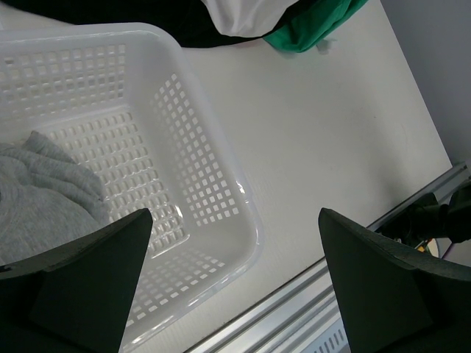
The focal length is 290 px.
Would the grey cloth seen at 53,205 get closer to the centre if the camera's view shifted right?
No.
Imagine wiping the image blank with a sideways stroke beginning at the left border. Does the grey cloth seen at 53,205 vanish ahead of the centre point?
Yes.
